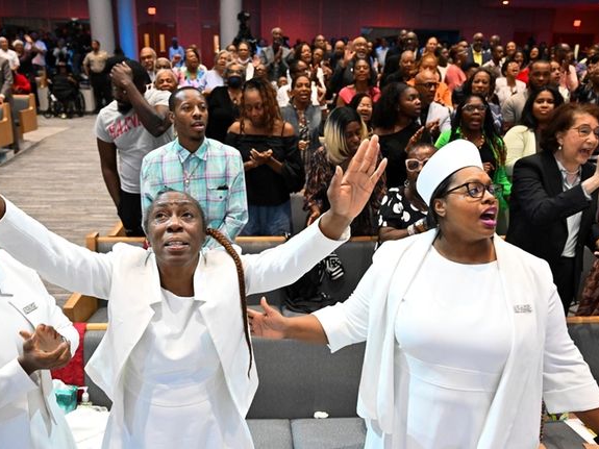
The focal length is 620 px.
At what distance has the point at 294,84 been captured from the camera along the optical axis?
5.41 meters

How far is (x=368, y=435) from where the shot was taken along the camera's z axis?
2.00 meters

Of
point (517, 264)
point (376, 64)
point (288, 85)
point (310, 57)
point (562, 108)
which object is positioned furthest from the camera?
point (376, 64)

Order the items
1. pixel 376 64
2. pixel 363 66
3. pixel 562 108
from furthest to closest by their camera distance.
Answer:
pixel 376 64
pixel 363 66
pixel 562 108

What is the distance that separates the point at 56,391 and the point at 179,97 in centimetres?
150

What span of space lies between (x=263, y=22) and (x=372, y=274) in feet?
54.1

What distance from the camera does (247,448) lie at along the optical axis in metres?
1.88

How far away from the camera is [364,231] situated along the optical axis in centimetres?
381

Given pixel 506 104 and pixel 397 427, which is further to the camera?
pixel 506 104

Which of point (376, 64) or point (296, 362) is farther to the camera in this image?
point (376, 64)

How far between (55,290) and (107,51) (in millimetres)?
10102

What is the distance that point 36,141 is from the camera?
918cm

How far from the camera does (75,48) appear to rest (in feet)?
44.5

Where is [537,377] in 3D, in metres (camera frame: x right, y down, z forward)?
(0.66, 0.42, 1.72)

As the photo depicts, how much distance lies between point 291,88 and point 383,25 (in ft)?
40.7

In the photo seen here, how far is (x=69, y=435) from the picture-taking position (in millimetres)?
1974

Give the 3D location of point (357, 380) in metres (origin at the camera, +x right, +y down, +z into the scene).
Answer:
(0.28, 0.75, 2.96)

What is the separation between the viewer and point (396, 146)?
13.2 feet

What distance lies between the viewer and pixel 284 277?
1.85 m

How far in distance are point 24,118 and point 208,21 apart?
32.0ft

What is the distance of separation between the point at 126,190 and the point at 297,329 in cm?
242

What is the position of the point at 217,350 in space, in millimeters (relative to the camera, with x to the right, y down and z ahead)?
(-231, 354, 1723)
